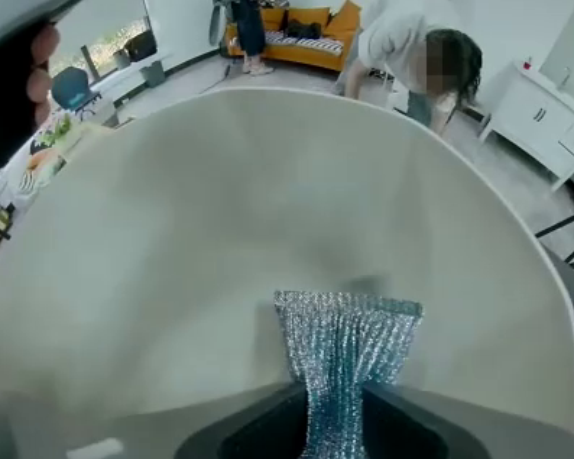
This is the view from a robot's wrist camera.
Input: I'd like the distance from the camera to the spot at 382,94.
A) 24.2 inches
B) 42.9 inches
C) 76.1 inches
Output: C
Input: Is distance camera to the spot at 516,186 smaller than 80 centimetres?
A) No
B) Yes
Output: A
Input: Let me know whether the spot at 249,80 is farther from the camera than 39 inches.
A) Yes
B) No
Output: A
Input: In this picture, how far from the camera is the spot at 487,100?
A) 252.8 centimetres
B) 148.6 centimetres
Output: B
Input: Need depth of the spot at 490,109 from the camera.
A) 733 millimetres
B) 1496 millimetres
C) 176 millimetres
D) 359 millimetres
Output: B
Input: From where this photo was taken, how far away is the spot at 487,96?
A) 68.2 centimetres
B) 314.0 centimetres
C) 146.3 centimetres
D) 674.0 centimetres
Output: C
